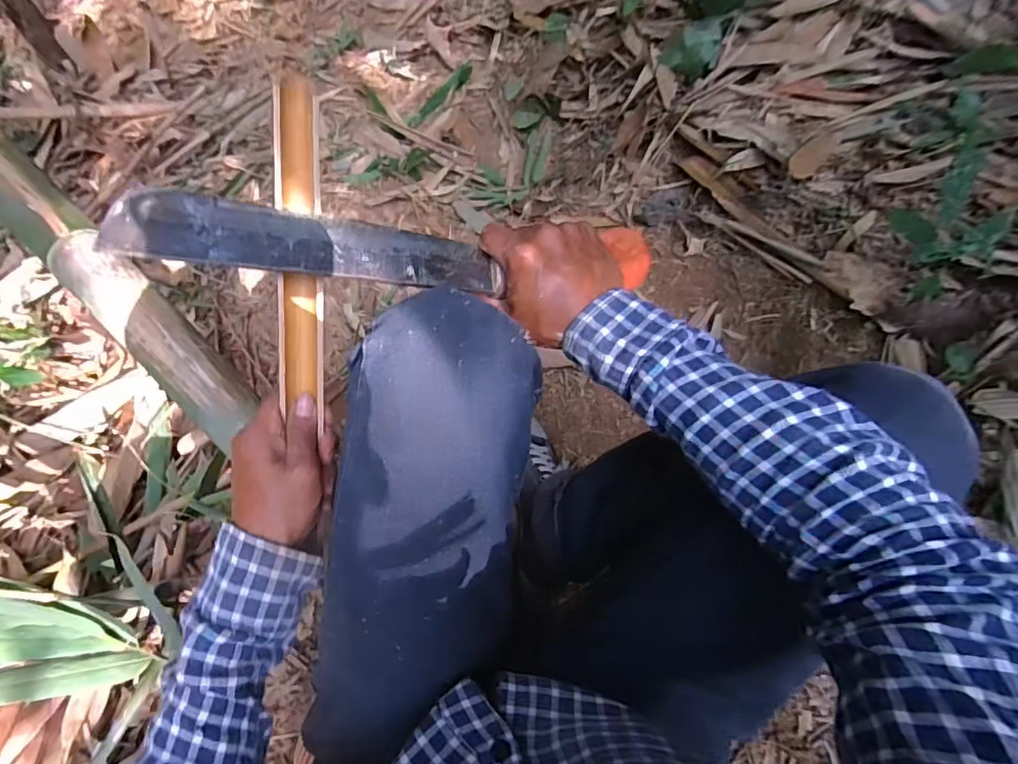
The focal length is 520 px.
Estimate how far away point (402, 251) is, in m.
0.361
